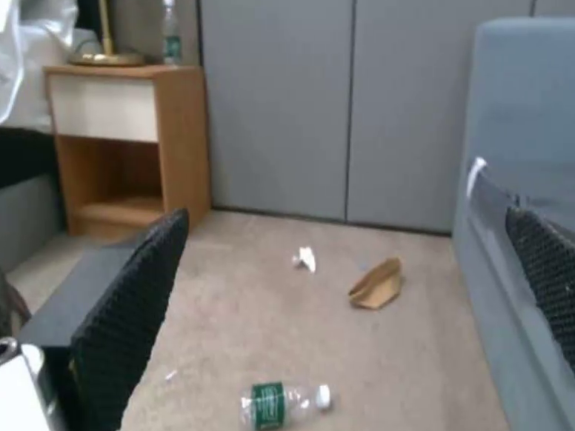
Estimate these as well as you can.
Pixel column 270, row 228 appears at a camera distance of 143.4 cm.
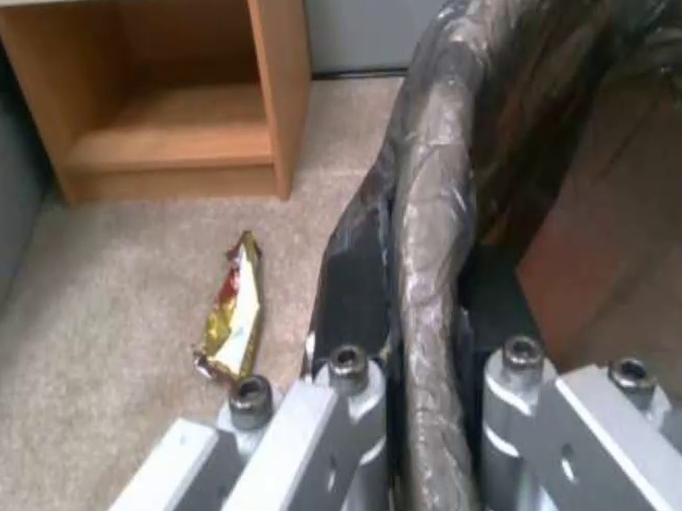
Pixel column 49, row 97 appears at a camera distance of 83.5 cm.
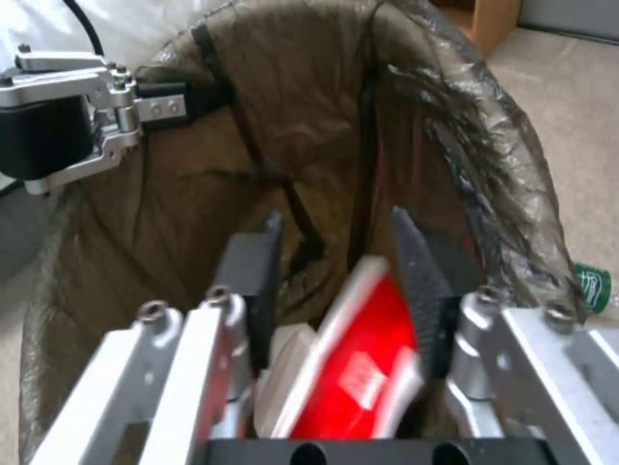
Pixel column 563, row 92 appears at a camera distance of 90.6 cm.
